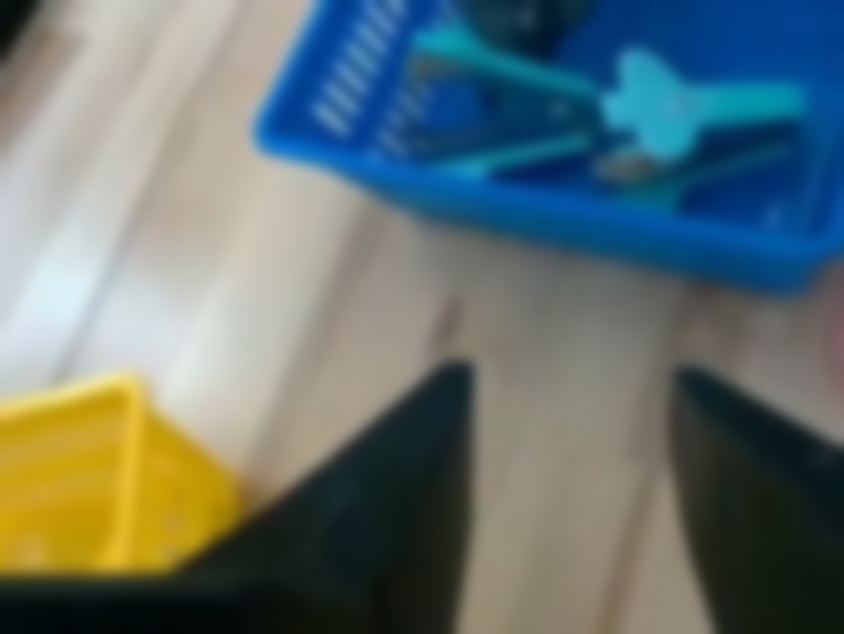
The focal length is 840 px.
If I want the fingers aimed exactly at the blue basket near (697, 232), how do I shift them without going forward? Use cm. right 3.1, up 0.0
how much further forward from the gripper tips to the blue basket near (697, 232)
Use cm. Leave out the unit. 6.9
